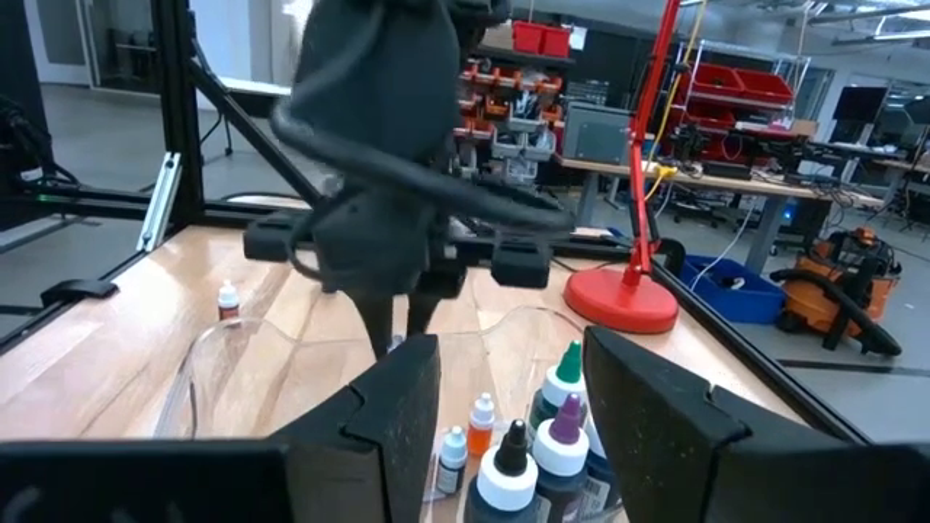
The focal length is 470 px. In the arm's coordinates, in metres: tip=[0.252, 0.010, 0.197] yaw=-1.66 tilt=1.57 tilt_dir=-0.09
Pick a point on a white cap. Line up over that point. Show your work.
White cap: at (504, 491)
Where the gripper would land: below the picture
Gap right in the picture ≈ 0.020 m
Gap up in the picture ≈ 0.078 m
Picture right, in the arm's axes = (cos(yaw), sin(yaw)) = (cos(-1.66), sin(-1.66)) = (-0.089, -0.996)
Picture up, in the arm's axes = (-sin(yaw), cos(yaw)) = (0.996, -0.089)
Move = gap right × picture right + gap up × picture up = 0.020 × (-0.089, -0.996) + 0.078 × (0.996, -0.089) = (0.076, -0.027) m
New position = tip + move = (0.252, 0.010) + (0.076, -0.027) = (0.328, -0.017) m
Distance to move = √(0.076² + (-0.027)²) = 0.081 m
Already lined up (within 0.02 m)? 0.081 ≥ 0.02, so no
